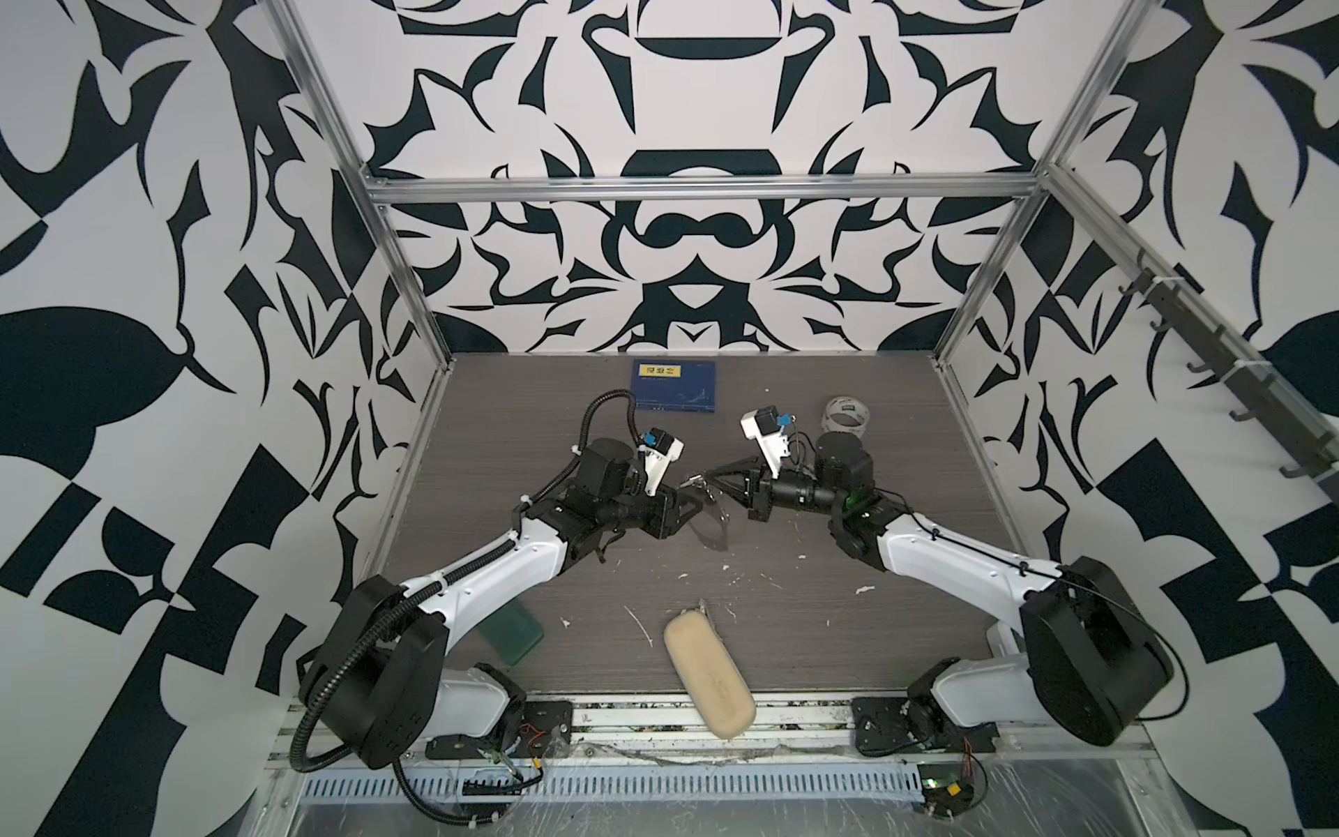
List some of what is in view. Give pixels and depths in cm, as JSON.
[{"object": "green translucent plastic case", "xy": [515, 632], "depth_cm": 83.1}, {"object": "clear tape roll", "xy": [839, 414], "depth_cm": 112.2}, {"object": "white slotted cable duct", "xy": [660, 781], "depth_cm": 71.7}, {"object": "green circuit board", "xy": [942, 785], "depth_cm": 72.2}, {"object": "beige glasses case", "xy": [715, 675], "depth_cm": 76.2}]
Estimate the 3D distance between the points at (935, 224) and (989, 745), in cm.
87.8
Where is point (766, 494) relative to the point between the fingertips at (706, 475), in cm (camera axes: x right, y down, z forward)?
7.4, 1.5, -7.8
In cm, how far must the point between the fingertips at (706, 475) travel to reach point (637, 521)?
12.1
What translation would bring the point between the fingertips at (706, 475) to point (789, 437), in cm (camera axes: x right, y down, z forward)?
11.0, -5.8, -5.4
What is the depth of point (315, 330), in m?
0.84
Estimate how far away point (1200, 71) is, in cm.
67.6
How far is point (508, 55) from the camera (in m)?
0.80
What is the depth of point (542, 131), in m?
0.88
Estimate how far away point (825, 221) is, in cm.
102.5
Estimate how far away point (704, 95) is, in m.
0.84
